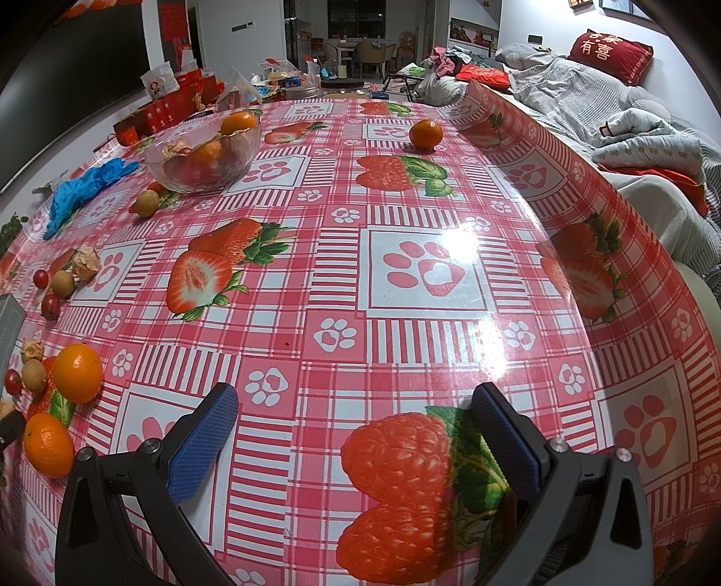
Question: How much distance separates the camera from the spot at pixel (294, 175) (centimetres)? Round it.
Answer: 23 centimetres

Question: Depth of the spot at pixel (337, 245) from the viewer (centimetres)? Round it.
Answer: 17 centimetres

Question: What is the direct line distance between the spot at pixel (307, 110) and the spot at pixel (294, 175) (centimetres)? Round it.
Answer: 26 centimetres

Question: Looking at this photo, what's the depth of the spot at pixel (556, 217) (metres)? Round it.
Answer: 0.18 metres

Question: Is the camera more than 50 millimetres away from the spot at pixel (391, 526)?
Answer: Yes

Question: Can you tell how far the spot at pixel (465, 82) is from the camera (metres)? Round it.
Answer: 1.32 metres

